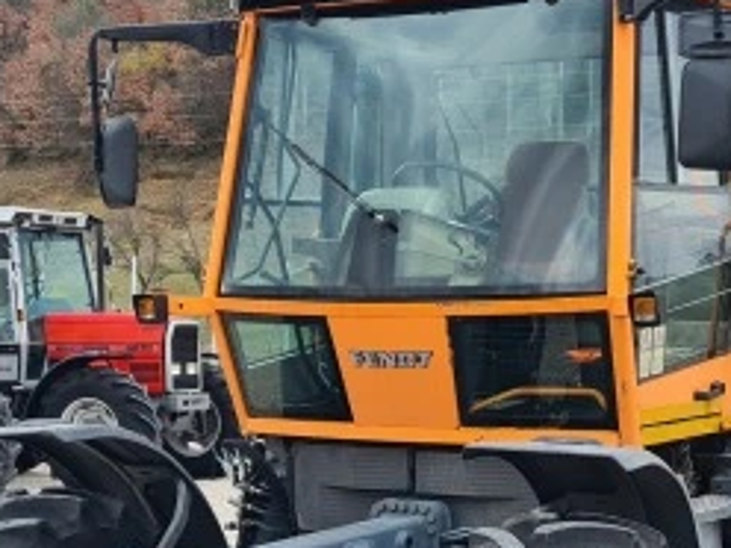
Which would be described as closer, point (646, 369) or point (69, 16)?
point (646, 369)

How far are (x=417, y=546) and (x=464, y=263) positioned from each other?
82cm

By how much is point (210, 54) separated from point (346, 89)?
0.64 meters

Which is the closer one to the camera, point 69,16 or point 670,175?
point 670,175

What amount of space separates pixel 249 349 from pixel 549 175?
43.2 inches

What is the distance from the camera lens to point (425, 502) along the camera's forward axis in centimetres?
483

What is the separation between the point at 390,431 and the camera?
15.8ft

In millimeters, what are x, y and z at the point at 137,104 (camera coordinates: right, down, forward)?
(-6465, -4799, 47850)

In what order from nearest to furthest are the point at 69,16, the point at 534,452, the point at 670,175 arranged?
the point at 534,452, the point at 670,175, the point at 69,16

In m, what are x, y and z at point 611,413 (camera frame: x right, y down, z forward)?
(0.70, 0.39, 4.55)

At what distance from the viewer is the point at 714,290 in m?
5.12

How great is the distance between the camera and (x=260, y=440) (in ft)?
16.9

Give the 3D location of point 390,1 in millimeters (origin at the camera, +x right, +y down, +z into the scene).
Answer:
(80, -804, 4916)

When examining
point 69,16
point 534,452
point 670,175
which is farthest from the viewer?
point 69,16

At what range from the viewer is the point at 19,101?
55.4 m

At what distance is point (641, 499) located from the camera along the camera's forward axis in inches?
168

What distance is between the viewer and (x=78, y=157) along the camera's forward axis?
53747 mm

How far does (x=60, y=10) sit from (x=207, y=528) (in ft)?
207

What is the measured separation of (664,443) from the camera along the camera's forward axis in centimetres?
486

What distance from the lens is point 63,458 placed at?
4781 millimetres

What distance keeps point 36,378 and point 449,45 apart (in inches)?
426

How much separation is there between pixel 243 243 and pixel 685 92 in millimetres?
1535
